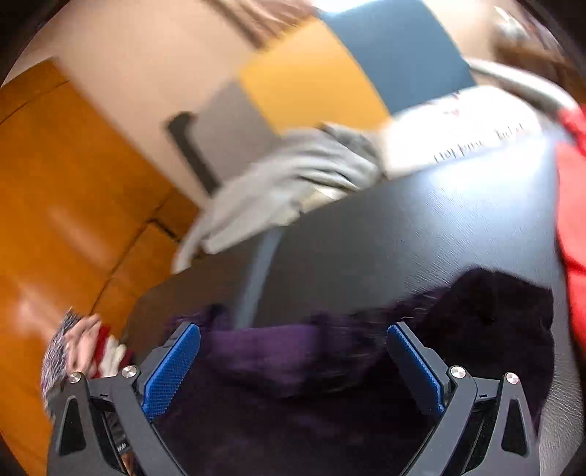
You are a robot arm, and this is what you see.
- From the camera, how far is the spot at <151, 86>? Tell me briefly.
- That's 79.7 cm.
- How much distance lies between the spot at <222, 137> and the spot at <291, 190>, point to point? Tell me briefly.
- That's roughly 48.7 cm.
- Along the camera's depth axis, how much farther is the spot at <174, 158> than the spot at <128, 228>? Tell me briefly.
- Depth difference is 17.5 cm.
